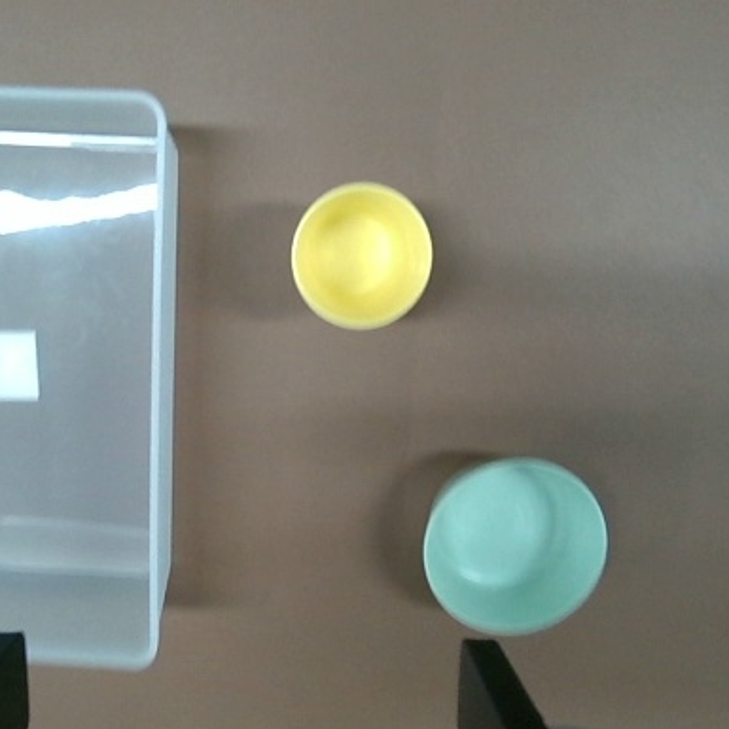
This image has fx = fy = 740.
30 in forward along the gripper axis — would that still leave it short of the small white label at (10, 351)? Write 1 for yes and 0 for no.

0

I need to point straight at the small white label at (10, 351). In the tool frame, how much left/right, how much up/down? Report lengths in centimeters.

Left 18.1 cm, up 6.7 cm

